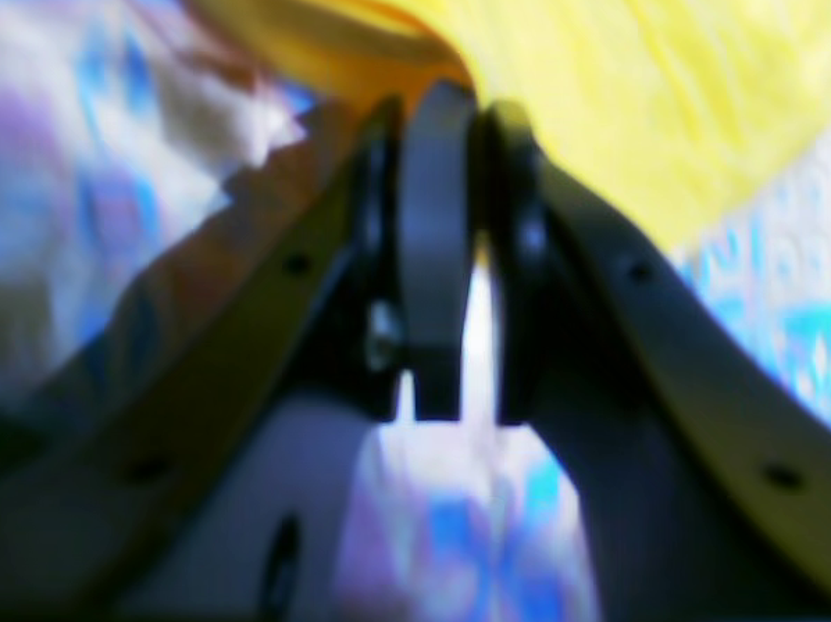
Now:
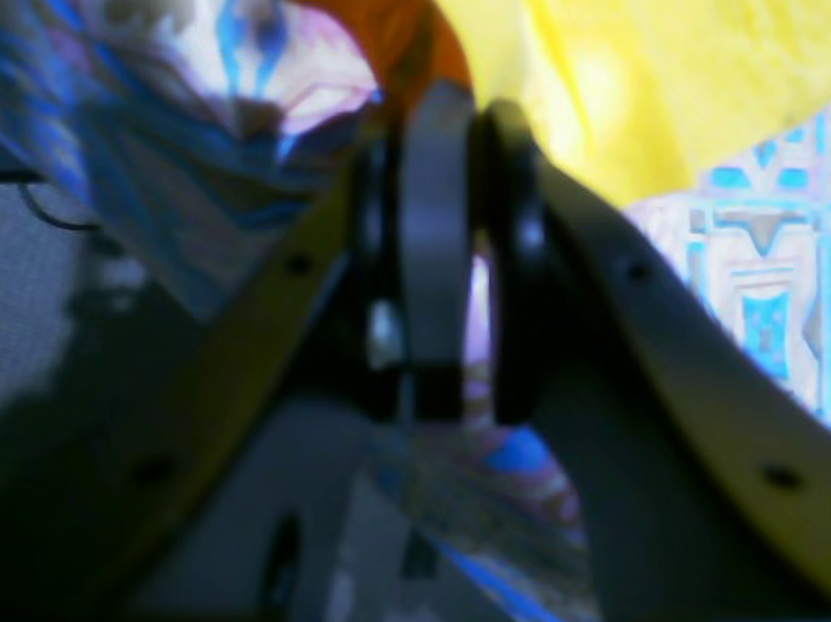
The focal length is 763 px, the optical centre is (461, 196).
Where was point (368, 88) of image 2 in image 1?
hidden
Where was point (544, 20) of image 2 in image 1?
hidden
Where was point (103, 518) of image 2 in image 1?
on the gripper
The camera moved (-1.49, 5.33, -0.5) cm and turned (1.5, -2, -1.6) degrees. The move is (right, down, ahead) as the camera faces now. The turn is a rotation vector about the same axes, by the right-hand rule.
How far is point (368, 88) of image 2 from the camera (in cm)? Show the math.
Same point in image 1: hidden, so can't triangulate
Depth by eye ≈ 14.4 cm
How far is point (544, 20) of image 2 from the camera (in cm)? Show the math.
Same point in image 1: hidden, so can't triangulate
Depth by eye ≈ 17.1 cm
